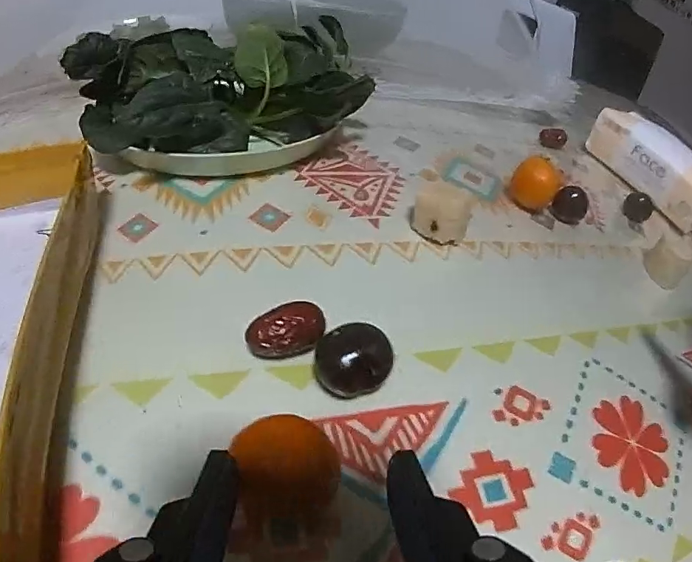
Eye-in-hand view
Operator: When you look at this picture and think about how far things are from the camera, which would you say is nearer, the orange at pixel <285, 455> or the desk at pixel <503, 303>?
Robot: The orange, by the look of it.
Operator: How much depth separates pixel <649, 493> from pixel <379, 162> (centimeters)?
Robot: Depth difference is 15.0 cm.
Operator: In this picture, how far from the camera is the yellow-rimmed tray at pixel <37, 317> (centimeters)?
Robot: 12.6 cm from the camera.
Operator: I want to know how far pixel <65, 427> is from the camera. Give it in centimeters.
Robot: That's 13.7 cm.
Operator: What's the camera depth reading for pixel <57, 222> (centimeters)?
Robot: Its depth is about 15.2 cm.
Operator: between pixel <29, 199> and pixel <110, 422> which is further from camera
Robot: Probably pixel <29, 199>.
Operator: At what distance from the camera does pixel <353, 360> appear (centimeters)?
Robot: Approximately 15.8 cm.
